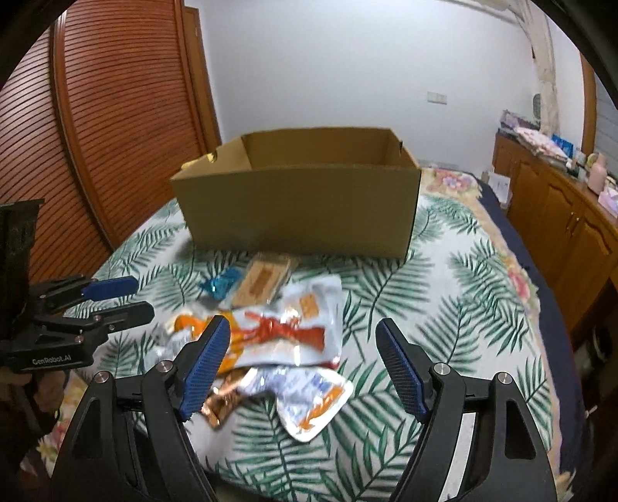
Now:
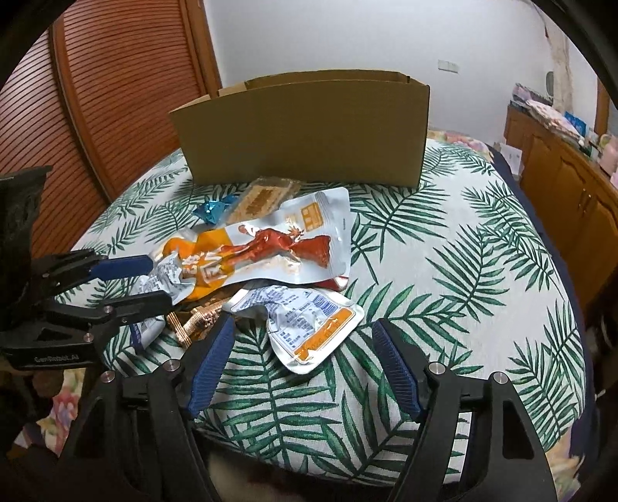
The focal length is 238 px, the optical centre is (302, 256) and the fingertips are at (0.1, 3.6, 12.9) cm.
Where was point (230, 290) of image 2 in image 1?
[242, 370]
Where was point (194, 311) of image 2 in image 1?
[214, 391]
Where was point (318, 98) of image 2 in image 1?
[314, 182]
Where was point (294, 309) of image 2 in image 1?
[297, 391]
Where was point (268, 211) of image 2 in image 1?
[270, 295]
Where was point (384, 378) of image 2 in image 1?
[368, 438]
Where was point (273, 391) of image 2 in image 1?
[282, 450]
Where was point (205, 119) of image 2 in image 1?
[206, 192]
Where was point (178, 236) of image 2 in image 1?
[187, 311]
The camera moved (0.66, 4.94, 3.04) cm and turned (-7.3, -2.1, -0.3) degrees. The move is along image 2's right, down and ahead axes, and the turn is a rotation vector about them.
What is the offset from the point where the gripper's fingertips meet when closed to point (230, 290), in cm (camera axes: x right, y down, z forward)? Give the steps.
Match in image 1: (242, 370)
Lens distortion: too large to triangulate
Estimated depth ≈ 16.8 cm
Right of the camera ≈ -5.3 cm
Down from the camera ≈ 2.6 cm
From the fingertips = (right, down, depth) - fingertips = (-5.3, 2.6, 16.8) - (0.1, 3.6, 12.9) = (-5.4, -1.0, 3.9) cm
Between the fingers? no
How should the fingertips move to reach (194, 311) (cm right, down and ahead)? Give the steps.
Match in image 1: (214, 391)
Lens distortion: too large to triangulate
Estimated depth ≈ 14.2 cm
Right of the camera ≈ -7.1 cm
Down from the camera ≈ 3.7 cm
From the fingertips = (right, down, depth) - fingertips = (-7.1, 3.7, 14.2) - (0.1, 3.6, 12.9) = (-7.2, 0.1, 1.3) cm
Between the fingers? no
